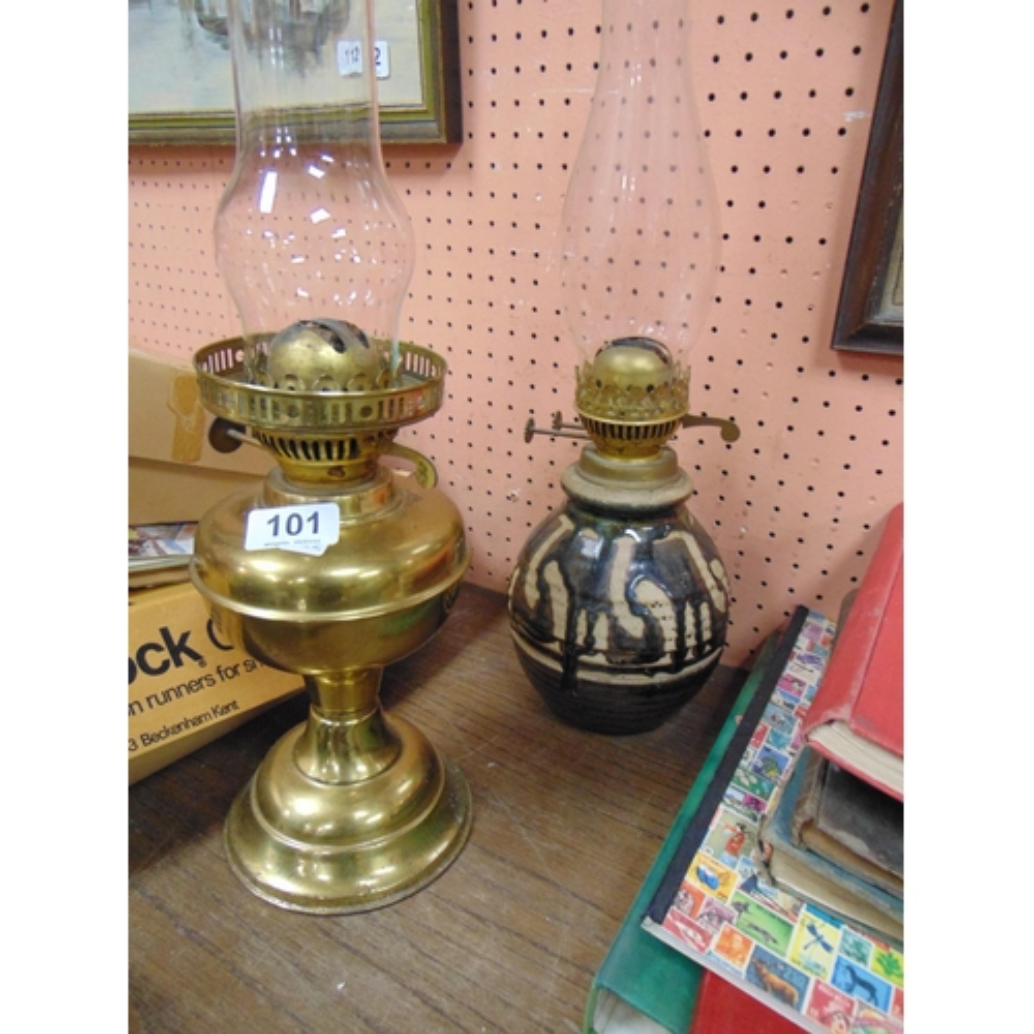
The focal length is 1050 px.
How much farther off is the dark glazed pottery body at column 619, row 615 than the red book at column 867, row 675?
~0.11 m

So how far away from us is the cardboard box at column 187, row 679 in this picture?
~0.70 m

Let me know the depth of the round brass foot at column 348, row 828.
~0.65 m

